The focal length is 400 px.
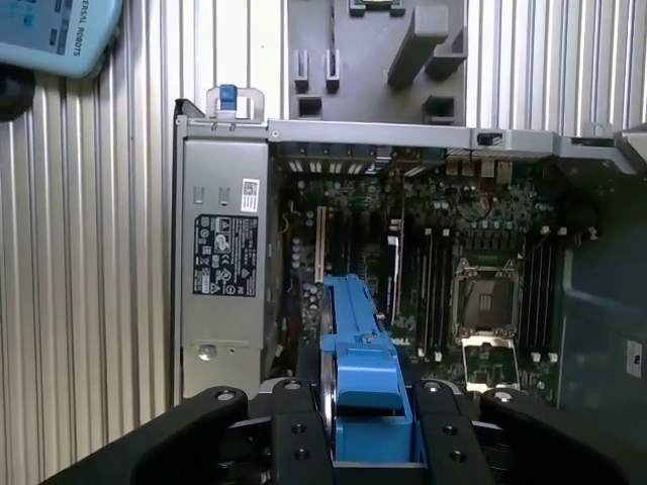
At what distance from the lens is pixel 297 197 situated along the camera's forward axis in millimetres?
455

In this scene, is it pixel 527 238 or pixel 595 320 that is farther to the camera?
pixel 527 238

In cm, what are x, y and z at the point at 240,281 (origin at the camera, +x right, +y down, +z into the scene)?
(-6.7, 2.7, 31.8)

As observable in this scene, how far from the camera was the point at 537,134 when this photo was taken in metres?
0.310

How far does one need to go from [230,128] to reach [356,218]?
198mm

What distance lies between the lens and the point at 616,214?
0.388 metres

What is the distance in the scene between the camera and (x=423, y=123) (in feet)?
1.542

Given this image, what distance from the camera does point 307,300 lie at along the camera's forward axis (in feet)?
1.527

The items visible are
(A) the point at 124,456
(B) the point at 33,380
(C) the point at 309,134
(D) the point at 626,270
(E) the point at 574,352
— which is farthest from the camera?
(B) the point at 33,380

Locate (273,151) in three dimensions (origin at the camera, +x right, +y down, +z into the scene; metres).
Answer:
(-0.041, -0.079, 0.326)

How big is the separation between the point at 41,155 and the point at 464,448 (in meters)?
0.557

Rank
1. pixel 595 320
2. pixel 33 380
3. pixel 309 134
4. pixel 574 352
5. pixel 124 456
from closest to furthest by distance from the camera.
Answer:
pixel 124 456, pixel 309 134, pixel 595 320, pixel 574 352, pixel 33 380

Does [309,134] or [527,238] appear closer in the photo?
[309,134]

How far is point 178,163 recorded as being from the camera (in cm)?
30.8

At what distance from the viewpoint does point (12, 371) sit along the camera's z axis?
0.487 m

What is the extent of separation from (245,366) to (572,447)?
0.872 feet

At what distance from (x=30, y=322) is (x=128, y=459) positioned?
0.515m

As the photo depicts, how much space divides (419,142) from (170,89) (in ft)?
1.052

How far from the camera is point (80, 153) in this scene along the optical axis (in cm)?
47.6

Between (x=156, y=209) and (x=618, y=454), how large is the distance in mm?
484

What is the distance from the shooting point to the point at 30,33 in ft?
1.431

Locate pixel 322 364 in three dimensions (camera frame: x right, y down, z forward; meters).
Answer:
(0.000, 0.040, 0.136)

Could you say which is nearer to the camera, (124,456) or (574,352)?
(124,456)
